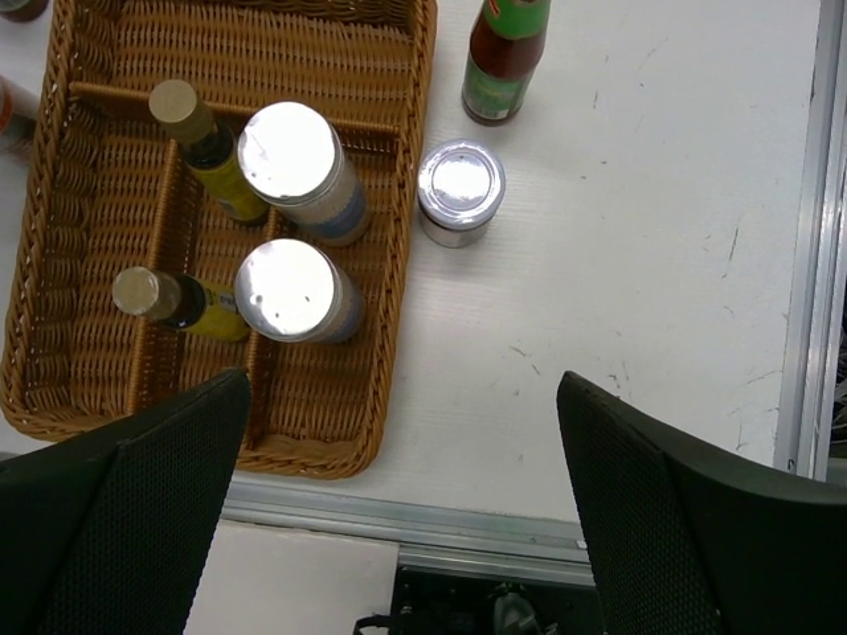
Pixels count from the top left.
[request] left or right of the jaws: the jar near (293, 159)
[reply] For the jar near (293, 159), it's left.
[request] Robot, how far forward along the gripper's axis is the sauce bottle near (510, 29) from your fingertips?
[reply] 26.4 centimetres in the pointing direction.
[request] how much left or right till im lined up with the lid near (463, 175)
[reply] Just about 3.2 centimetres to the right.
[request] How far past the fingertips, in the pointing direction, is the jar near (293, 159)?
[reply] Estimated 17.8 centimetres.
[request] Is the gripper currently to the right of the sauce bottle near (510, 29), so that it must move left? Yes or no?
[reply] No.
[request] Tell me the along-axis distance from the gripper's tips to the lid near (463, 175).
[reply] Approximately 22.4 centimetres.
